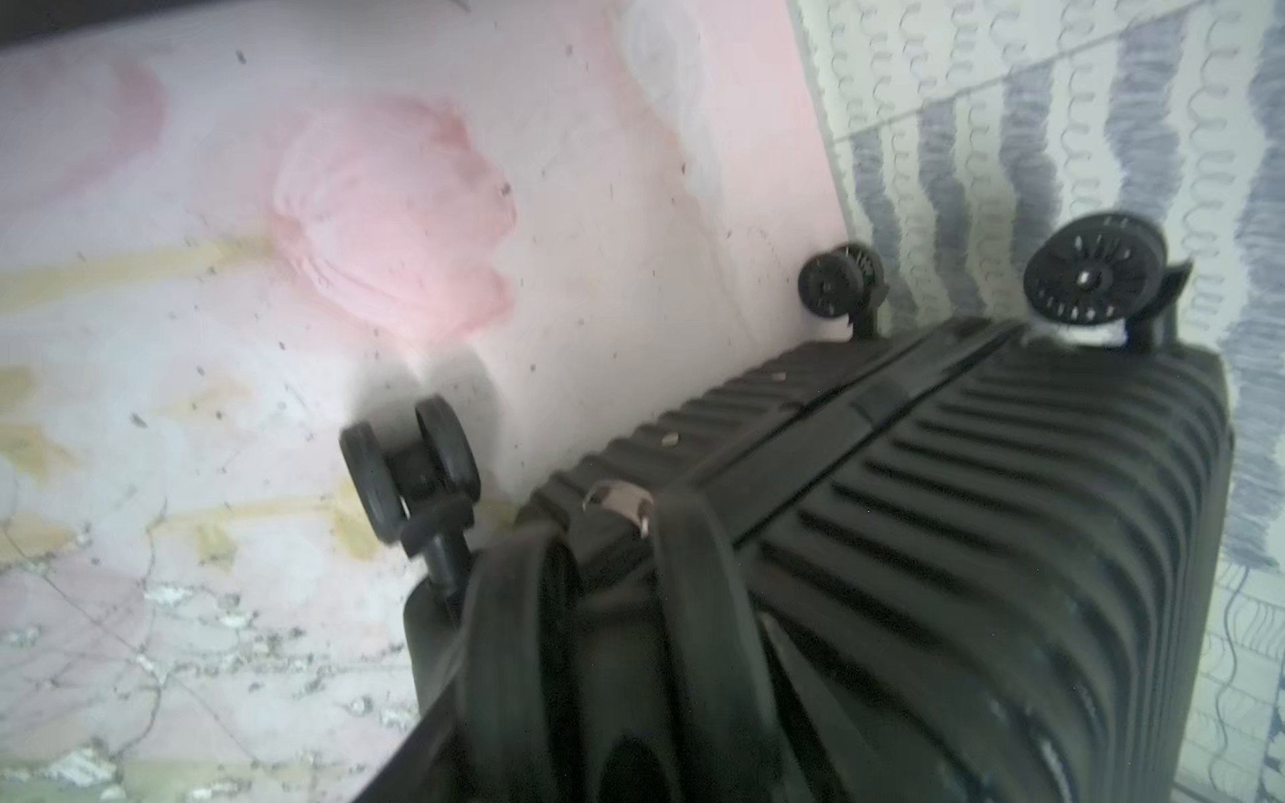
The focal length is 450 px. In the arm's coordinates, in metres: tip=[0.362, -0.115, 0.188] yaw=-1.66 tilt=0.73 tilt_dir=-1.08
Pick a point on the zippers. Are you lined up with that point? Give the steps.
Zippers: pixel (885, 399)
Going straight down, the gripper lands at: (466, 497)
Error right in the image ≈ 0.159 m
Error up in the image ≈ 0.036 m
Image right, in the arm's axes = (cos(yaw), sin(yaw)) = (cos(-1.66), sin(-1.66)) = (-0.089, -0.996)
Image up, in the arm's axes = (-sin(yaw), cos(yaw)) = (0.996, -0.089)
Move = error right × image right + error up × image up = 0.159 × (-0.089, -0.996) + 0.036 × (0.996, -0.089) = (0.022, -0.162) m
Target = tip + move = (0.362, -0.115) + (0.022, -0.162) = (0.384, -0.277) m
Length of the move = √(0.022² + (-0.162)²) = 0.163 m
Lined up (within 0.02 m)? 0.163 ≥ 0.02, so no
